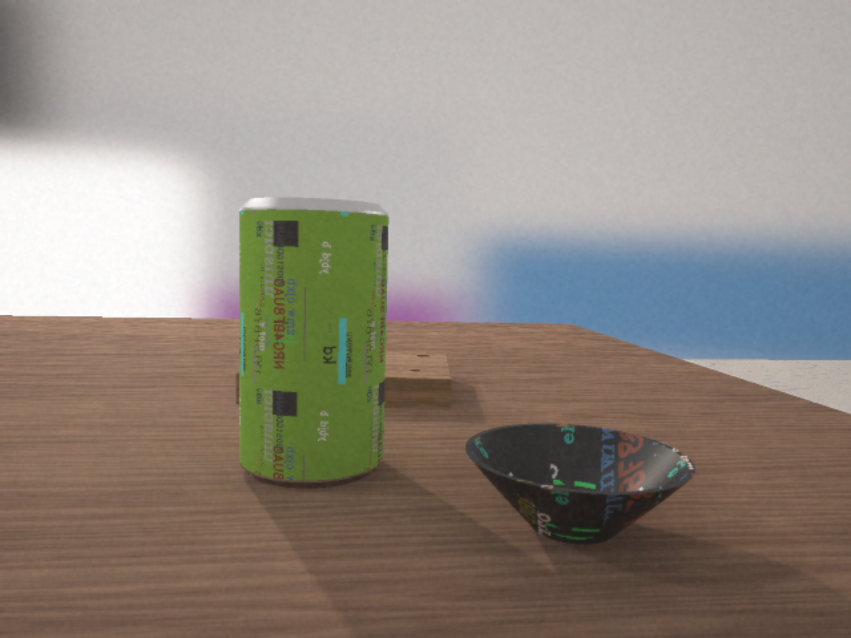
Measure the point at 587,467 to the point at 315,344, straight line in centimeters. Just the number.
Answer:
12.3
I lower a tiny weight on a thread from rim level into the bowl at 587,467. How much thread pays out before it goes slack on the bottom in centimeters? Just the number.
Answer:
2.1
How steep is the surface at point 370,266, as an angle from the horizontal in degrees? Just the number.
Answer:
90
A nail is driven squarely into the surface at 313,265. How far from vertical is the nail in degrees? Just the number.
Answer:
90
